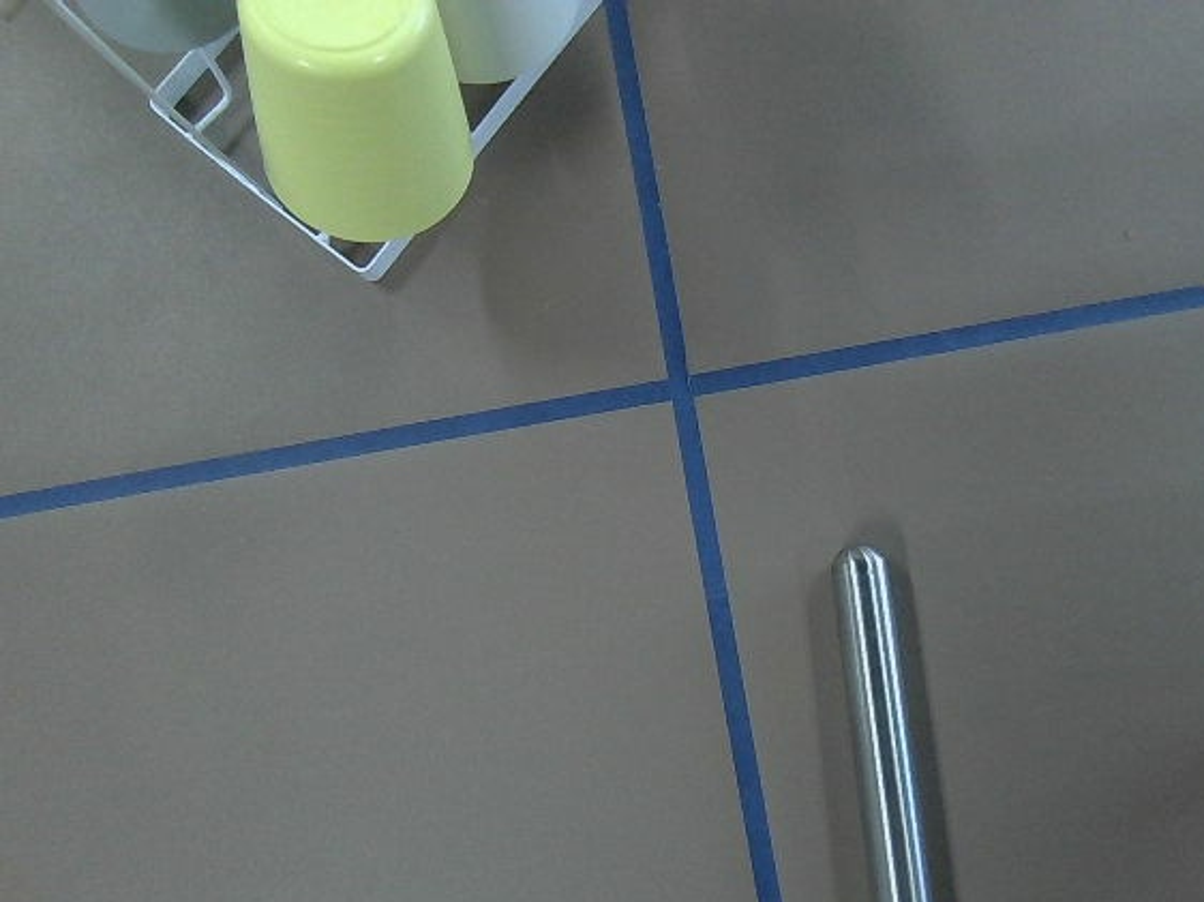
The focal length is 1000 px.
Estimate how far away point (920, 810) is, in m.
0.408
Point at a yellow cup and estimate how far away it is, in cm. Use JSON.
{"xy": [365, 133], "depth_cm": 31.6}
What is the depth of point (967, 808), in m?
0.420
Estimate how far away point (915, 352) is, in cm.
43.7
